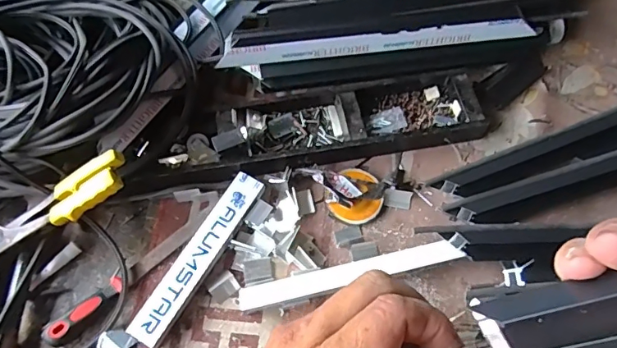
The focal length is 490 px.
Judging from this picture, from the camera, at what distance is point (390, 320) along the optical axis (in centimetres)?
20.4

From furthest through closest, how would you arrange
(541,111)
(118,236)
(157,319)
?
(541,111), (118,236), (157,319)

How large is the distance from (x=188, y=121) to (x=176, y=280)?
0.220 metres

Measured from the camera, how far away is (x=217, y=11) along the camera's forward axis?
75.1 cm

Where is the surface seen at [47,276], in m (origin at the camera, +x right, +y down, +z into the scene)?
(-0.333, 0.130, 0.621)

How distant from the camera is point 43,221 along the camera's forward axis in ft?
1.944

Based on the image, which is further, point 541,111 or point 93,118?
point 541,111

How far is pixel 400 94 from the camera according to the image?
74.2 cm

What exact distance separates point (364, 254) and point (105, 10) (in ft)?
1.625

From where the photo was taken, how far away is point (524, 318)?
0.179m

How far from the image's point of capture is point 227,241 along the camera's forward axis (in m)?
0.630

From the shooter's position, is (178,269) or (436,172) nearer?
(178,269)

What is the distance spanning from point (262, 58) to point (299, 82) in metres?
0.067

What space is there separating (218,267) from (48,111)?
0.911 ft

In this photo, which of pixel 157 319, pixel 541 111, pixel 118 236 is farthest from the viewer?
pixel 541 111

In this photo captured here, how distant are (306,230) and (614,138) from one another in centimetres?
44.2

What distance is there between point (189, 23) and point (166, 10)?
0.048 meters

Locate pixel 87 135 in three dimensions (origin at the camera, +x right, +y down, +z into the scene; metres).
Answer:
(-0.272, -0.048, 0.600)

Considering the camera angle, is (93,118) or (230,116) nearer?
(93,118)

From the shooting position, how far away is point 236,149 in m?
0.670

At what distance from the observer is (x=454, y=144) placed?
712 mm

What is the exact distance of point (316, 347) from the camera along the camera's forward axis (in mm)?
202

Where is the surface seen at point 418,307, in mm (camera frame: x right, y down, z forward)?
(48, 58, 213)
